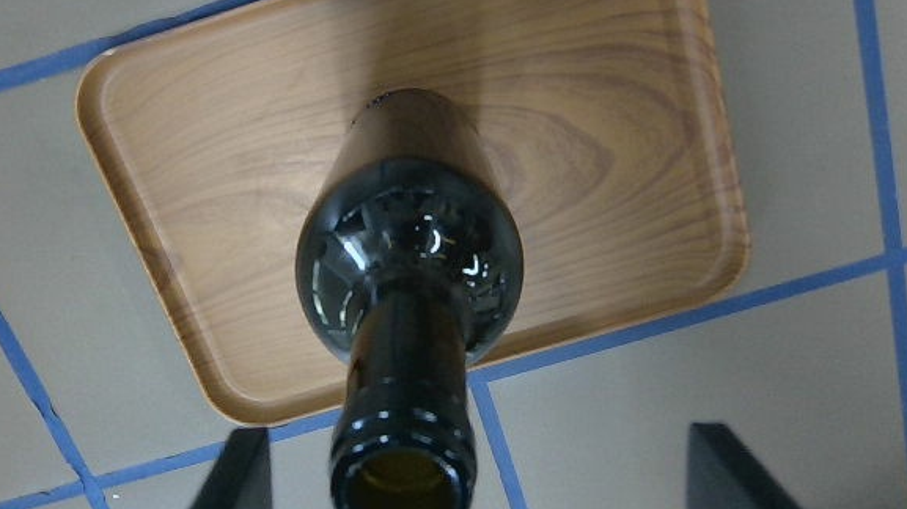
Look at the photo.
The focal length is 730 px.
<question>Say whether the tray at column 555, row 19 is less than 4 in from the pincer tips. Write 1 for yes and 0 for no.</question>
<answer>0</answer>
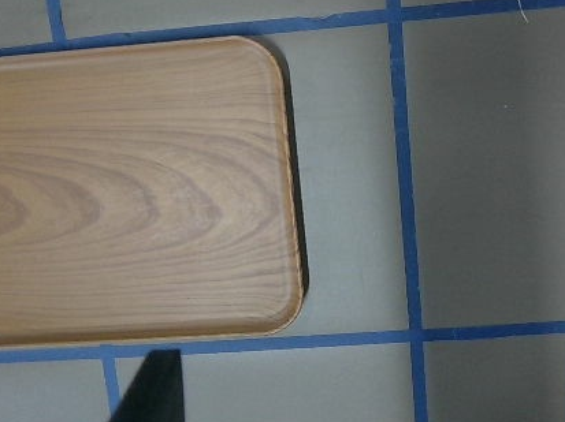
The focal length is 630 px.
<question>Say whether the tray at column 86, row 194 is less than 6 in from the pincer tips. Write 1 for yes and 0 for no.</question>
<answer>0</answer>
